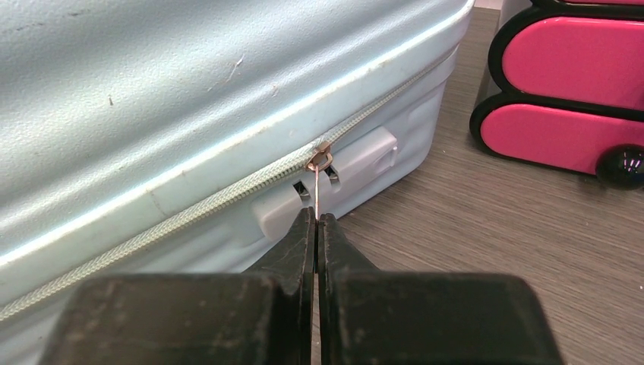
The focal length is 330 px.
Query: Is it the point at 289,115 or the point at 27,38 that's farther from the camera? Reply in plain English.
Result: The point at 289,115 is further.
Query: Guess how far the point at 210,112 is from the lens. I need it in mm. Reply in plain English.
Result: Roughly 115 mm from the viewpoint.
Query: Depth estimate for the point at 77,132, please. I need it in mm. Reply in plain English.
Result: 99 mm, roughly.
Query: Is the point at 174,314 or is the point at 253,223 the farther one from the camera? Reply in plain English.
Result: The point at 253,223 is farther.
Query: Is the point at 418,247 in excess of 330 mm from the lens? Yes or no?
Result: no
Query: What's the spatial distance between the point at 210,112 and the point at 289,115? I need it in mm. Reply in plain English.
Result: About 29 mm apart.
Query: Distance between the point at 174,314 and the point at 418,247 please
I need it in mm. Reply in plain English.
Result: roughly 221 mm
